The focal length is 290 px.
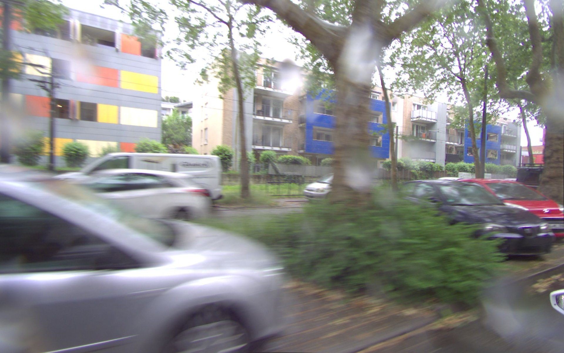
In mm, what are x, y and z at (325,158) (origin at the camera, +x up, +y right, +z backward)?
(2273, 4874, -34188)

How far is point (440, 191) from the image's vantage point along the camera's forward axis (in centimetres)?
420

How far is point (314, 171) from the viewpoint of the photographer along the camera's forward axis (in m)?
27.2

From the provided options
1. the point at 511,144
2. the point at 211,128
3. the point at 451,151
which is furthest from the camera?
the point at 511,144

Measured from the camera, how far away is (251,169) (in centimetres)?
2540

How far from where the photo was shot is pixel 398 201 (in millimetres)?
4908

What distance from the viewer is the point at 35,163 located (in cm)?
1840

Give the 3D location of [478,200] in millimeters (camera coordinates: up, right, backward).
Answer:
(-273, 2556, -3797)

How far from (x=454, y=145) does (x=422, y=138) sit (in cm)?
1060

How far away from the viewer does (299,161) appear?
2643 centimetres

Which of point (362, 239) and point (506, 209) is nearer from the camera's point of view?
point (362, 239)

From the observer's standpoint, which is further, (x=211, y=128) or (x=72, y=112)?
(x=211, y=128)

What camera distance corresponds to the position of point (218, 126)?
2836 cm

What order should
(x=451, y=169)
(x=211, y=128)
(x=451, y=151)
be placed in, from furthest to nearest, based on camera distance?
(x=451, y=151), (x=451, y=169), (x=211, y=128)

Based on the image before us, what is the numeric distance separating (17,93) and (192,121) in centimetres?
1917

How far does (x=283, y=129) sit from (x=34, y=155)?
20479 mm

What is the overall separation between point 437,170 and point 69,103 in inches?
1542

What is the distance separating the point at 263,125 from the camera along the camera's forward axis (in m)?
29.8

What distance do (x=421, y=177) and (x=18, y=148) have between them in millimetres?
37508

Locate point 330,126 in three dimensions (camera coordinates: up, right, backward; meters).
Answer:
(5.54, 5.11, -32.18)

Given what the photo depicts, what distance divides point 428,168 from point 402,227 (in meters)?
35.9

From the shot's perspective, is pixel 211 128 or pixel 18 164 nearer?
pixel 18 164

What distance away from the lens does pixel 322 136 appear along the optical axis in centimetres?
3397
